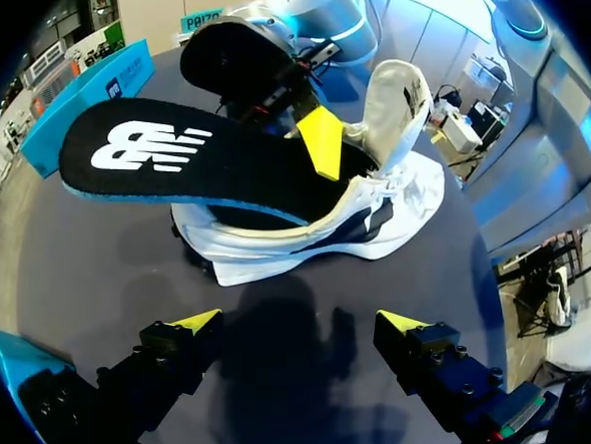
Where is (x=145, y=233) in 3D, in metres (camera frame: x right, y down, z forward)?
(-0.179, 0.011, 0.207)

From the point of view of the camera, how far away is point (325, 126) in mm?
108

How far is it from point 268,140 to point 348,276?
154mm

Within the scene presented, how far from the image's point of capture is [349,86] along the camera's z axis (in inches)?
15.52

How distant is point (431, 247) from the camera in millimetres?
227

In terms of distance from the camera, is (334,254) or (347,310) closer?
(347,310)

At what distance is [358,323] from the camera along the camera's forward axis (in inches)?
7.21

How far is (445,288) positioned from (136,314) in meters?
0.36

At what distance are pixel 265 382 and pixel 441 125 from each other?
8.409 ft

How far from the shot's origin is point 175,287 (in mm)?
184

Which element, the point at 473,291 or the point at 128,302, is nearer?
the point at 128,302

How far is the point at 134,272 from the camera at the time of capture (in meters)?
0.18

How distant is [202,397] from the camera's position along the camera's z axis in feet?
0.45

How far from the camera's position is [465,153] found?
1603 millimetres

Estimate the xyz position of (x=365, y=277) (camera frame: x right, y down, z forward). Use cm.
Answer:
(7.2, 5.7, 20.5)

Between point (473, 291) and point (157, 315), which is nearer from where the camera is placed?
point (157, 315)

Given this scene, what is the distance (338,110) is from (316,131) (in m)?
0.28
